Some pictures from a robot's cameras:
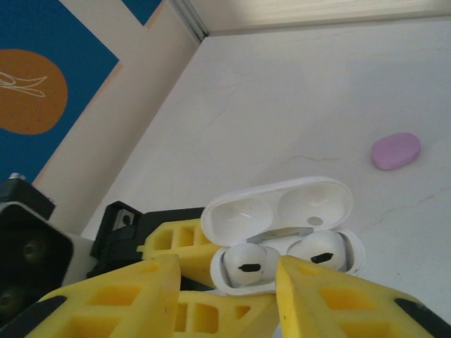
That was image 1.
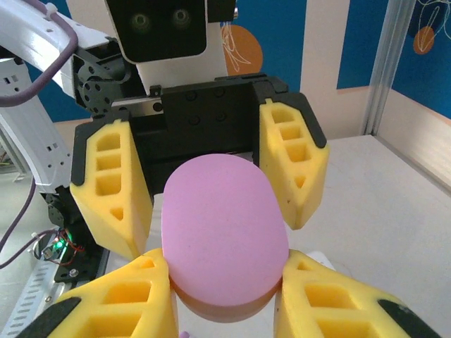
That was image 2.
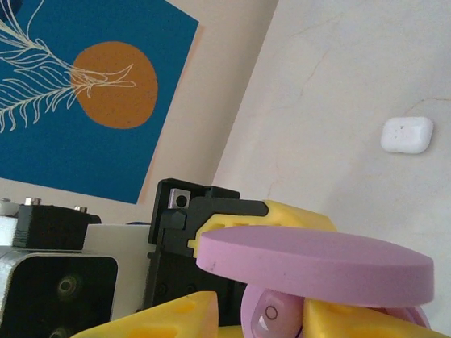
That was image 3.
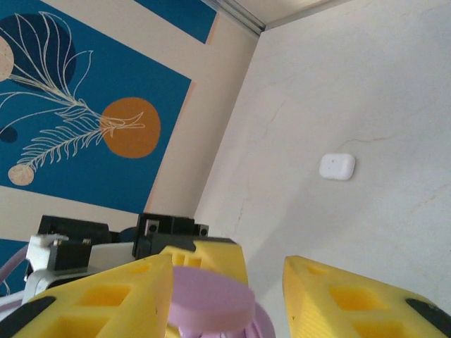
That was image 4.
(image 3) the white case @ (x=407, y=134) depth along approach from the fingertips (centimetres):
30.0
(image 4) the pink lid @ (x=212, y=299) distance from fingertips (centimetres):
2.7
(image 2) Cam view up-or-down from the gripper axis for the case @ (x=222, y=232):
up
